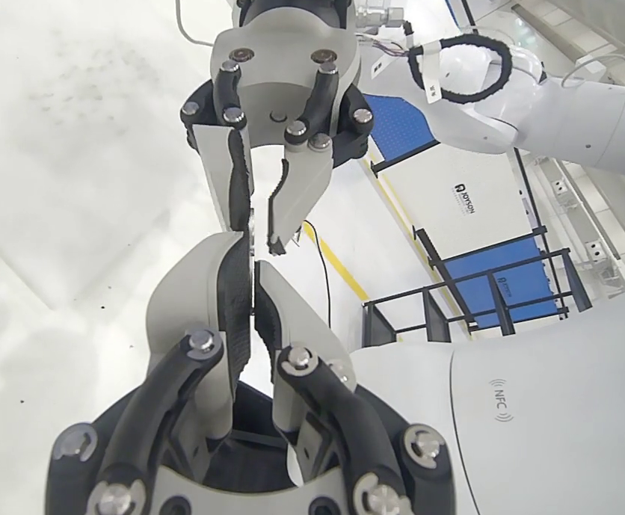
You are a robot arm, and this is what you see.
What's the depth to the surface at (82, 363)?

Approximately 20.5 cm.

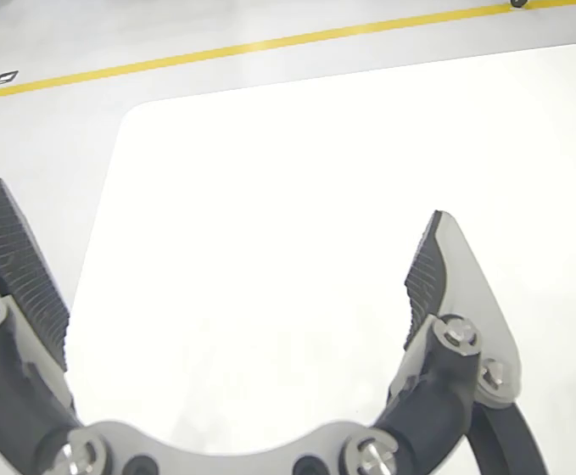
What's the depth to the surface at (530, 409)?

Approximately 24.8 cm.

